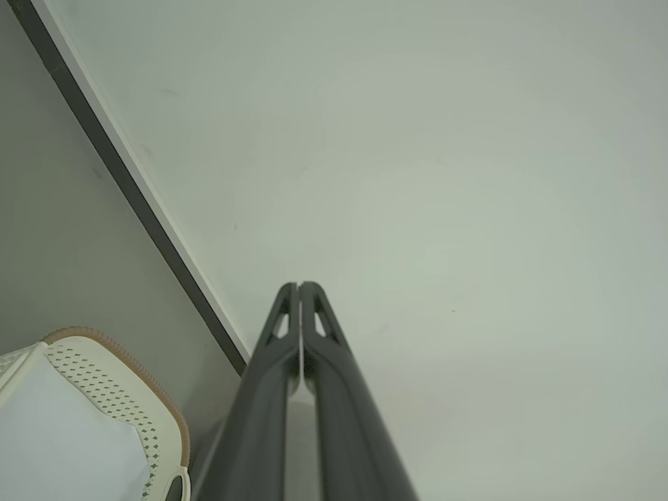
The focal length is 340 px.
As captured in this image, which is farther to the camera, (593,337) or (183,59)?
(593,337)

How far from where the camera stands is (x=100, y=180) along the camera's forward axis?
61.7 centimetres

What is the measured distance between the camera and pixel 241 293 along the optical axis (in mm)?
796

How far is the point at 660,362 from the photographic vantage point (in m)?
0.85

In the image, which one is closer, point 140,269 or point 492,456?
point 140,269

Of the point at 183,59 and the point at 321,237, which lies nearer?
the point at 183,59

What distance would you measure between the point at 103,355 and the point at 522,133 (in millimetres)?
721

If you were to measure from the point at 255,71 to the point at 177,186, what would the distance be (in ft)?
0.89

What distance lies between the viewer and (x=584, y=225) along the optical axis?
0.69m

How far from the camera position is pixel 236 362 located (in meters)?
0.92

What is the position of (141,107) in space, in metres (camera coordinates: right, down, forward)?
(-0.349, -0.262, 0.586)

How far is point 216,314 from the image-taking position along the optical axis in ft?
2.69

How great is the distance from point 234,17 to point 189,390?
2.419ft

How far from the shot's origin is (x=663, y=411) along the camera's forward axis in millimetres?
940

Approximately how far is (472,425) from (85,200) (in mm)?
1145

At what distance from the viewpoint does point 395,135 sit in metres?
0.61

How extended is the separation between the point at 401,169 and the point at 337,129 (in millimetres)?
136

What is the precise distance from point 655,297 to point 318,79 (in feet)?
2.69

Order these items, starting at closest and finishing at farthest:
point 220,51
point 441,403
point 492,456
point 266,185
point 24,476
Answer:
point 24,476 < point 220,51 < point 266,185 < point 441,403 < point 492,456

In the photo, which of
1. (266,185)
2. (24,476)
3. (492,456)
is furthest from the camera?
(492,456)

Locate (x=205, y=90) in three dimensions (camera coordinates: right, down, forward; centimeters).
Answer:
(-22.2, -27.8, 57.4)

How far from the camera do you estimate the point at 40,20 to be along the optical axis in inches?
19.76

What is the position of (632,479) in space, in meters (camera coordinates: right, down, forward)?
(0.966, 0.739, 1.119)
